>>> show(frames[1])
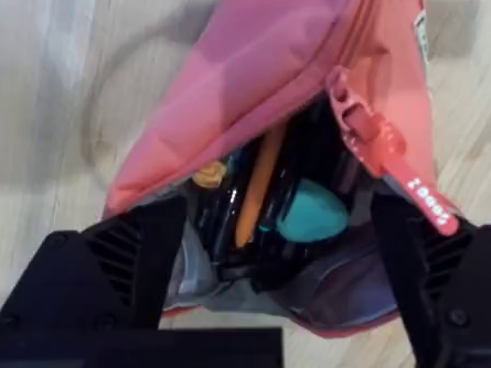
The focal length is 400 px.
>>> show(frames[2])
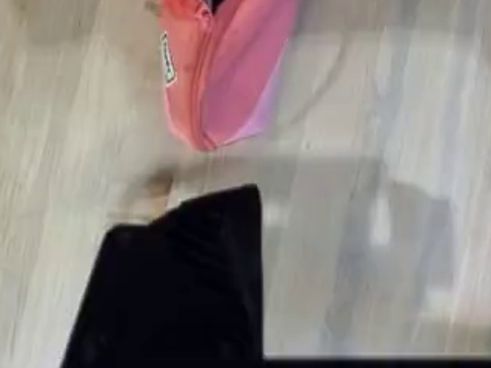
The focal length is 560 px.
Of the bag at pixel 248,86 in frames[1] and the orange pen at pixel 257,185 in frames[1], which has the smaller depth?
the bag
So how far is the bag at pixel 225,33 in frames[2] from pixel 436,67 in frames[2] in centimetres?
approx. 18.2 centimetres
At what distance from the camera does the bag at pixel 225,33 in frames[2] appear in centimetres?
approx. 35.2 centimetres
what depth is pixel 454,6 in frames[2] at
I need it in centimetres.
approx. 43.5 centimetres
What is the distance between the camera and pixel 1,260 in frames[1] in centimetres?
approx. 30.1 centimetres
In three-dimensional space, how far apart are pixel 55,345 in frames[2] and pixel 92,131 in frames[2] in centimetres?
approx. 16.6 centimetres
